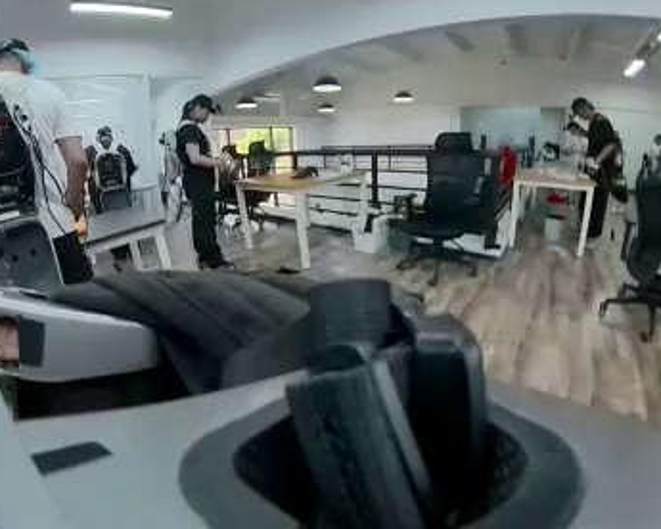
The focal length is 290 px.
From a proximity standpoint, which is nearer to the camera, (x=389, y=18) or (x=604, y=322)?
(x=604, y=322)

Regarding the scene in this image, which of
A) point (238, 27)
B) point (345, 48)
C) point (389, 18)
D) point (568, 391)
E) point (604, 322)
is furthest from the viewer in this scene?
point (238, 27)

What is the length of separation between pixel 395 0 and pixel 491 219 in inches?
92.18

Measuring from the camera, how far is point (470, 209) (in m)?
2.175

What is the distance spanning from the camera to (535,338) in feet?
4.683

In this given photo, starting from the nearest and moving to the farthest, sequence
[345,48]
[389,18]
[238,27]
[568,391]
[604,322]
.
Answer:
[568,391], [604,322], [389,18], [345,48], [238,27]

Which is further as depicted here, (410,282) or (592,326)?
(410,282)

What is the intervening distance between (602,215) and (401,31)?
115.36 inches

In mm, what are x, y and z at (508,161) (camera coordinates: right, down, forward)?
(1778, -1019, 2414)

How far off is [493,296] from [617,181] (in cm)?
222.9

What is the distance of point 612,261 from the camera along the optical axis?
199.0 centimetres

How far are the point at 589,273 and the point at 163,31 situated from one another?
6125 millimetres

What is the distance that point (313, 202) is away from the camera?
3.857m

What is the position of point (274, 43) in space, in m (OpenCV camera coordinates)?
(-0.845, -2.805, 3.136)

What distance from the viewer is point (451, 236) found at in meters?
1.974

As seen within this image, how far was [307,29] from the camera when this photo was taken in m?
2.775

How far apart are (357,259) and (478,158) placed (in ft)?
4.699

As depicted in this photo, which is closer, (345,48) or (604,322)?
(604,322)

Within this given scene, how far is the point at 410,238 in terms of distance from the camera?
2.740m

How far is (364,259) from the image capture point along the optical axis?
272.3 centimetres

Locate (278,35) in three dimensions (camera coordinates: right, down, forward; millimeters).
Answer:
(-793, -2867, 3056)

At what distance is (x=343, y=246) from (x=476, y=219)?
1.409 meters

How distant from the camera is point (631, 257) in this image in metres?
1.144
